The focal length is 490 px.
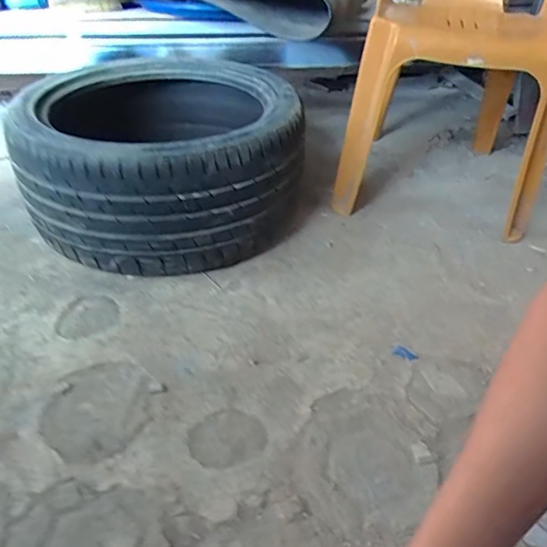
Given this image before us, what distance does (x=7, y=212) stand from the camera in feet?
3.776

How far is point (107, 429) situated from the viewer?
69.2 cm

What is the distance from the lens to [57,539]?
57.6cm

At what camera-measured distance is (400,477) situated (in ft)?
2.159

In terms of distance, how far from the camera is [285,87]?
1076 millimetres

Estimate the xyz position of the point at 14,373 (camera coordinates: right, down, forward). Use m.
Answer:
(-0.406, 0.157, 0.773)

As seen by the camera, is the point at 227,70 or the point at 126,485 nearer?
the point at 126,485

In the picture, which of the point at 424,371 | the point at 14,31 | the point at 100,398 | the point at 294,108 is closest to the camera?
the point at 100,398

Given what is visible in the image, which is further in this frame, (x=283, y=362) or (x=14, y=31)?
(x=14, y=31)

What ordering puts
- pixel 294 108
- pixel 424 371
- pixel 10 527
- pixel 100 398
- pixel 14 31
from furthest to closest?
1. pixel 14 31
2. pixel 294 108
3. pixel 424 371
4. pixel 100 398
5. pixel 10 527

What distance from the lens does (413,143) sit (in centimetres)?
147.0

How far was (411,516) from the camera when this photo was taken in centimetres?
61.4

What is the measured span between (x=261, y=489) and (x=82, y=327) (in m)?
0.422

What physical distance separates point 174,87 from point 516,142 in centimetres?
99.5

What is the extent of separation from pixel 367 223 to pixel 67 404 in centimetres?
75.6

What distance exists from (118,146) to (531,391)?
2.393ft

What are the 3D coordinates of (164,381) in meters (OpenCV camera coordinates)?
(-0.169, 0.168, 0.765)

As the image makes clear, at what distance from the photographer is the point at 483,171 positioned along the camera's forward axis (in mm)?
1406

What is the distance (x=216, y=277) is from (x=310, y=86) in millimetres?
1086

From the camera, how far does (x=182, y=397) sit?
740 mm

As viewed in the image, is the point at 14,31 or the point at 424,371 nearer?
the point at 424,371

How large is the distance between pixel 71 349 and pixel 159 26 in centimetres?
90.4

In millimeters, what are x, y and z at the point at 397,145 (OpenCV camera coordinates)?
(362, -374, 1435)
